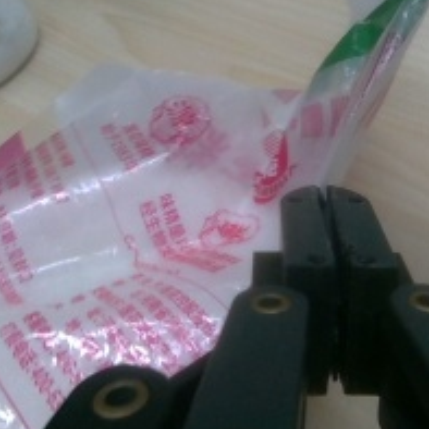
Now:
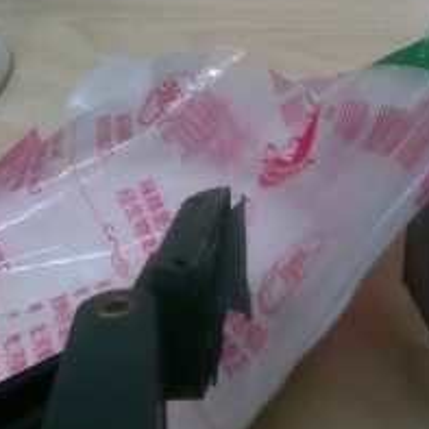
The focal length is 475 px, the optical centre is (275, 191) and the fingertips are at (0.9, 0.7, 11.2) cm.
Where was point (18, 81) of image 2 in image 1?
[40, 64]
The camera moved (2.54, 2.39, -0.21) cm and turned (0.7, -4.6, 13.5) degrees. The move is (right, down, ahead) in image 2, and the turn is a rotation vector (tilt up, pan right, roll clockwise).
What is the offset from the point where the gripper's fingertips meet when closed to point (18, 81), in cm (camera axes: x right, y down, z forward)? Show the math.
In image 1: (40, 64)
Lens distortion: small
Without the rotation = (40, 64) rotated by (-0.7, 4.6, -13.5) degrees = (65, 126)
Disparity in x = 65 - 18 = 47 px
Pixels from centre = 65 - 275 = -210 px
Depth = (focal length * move right - pixels from centre * move ahead) / disparity = (475 * 2.54 - (-210) * (-0.21)) / 47 = (1206.5 - 44.1) / 47 = 1162.4 / 47 = 24.7 cm
Right of the camera = (x - centre x) * depth / focal length = (18 - 275) * 24.7 / 475 = -13.4 cm
Down from the camera = (y - centre y) * depth / focal length = (81 - 191) * 24.7 / 475 = -5.7 cm
Offset = (right, down, depth) - fingertips = (-13.4, -5.7, 24.7) - (0.9, 0.7, 11.2) = (-14.3, -6.4, 13.5) cm
Between the fingers? no
